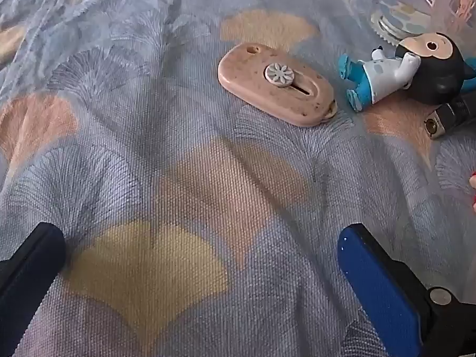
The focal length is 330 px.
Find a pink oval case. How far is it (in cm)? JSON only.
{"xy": [305, 102], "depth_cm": 13.8}
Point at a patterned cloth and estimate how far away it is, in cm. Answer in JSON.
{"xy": [202, 329], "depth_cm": 9.5}
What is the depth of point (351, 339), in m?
0.089
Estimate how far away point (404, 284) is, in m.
0.067
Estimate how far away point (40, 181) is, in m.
0.126
